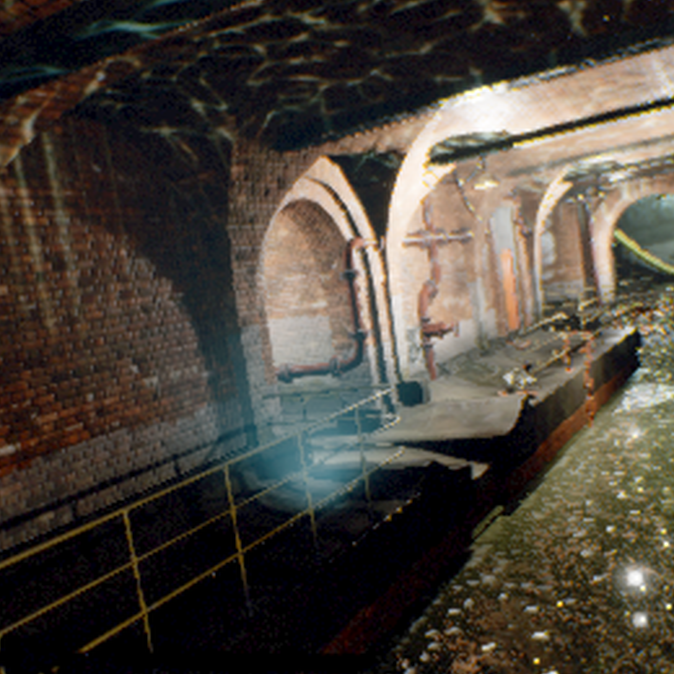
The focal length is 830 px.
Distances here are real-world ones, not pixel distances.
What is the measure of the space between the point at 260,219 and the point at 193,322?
172 cm

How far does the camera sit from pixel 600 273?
32.9m

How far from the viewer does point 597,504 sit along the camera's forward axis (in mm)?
18329

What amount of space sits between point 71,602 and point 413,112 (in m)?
6.27

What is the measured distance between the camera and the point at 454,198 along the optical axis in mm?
19036

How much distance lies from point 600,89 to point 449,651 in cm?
794

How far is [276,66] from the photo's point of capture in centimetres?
831

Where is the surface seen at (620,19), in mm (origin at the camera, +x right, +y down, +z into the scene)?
(2470, -2789, 8196)

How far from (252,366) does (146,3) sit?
6531 millimetres

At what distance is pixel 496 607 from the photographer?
12.9 meters

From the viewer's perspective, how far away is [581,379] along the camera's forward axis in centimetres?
1847

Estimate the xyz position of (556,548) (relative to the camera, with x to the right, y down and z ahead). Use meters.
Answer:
(3.94, 3.98, 15.58)

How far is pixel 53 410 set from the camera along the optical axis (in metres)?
7.91

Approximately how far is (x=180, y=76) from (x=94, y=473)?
4.02m

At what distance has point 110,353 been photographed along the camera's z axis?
28.7ft

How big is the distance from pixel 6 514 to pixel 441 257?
12.7 m

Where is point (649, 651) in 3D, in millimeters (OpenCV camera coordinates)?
(5641, 5873, 15550)

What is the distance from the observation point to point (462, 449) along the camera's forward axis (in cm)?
1338
